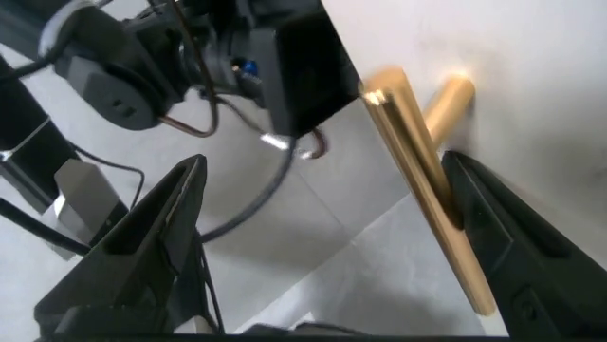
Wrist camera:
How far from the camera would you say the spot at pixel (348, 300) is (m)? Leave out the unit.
0.796
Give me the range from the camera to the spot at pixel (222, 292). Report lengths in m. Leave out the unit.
0.798
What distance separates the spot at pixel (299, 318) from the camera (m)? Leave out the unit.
0.817
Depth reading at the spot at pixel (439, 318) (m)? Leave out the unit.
0.649
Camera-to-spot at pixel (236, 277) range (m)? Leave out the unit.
0.791
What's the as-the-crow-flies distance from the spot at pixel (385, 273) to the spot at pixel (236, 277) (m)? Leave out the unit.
0.376
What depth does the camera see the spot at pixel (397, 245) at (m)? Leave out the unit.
0.798
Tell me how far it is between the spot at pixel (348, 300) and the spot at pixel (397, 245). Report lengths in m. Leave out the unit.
0.190
